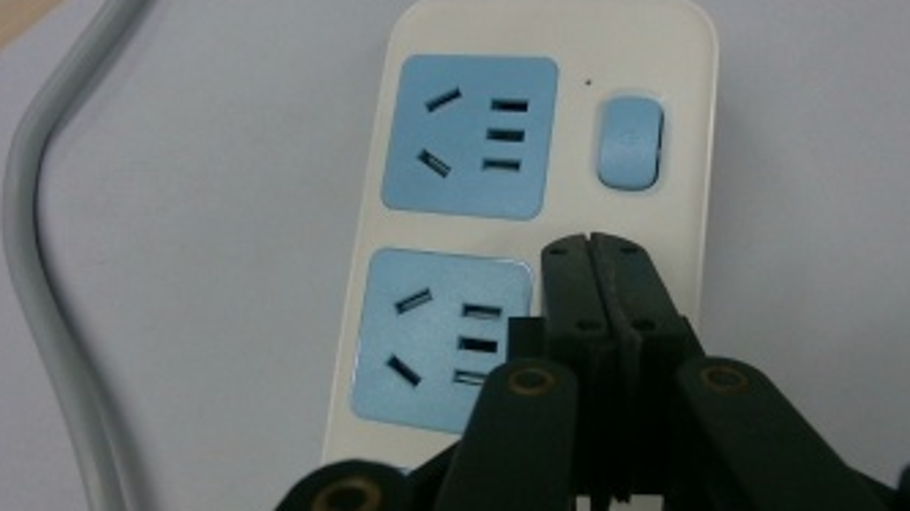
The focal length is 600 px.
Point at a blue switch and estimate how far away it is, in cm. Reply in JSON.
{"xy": [629, 143], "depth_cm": 11.3}
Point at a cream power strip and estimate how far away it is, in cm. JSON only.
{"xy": [550, 31], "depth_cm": 12.1}
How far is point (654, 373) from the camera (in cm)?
7.5
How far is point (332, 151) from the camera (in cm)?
16.0
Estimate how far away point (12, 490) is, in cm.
16.1
